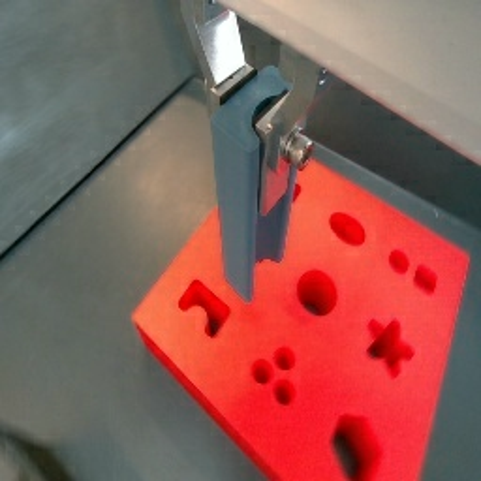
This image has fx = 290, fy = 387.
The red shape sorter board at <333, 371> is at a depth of 233 millimetres.
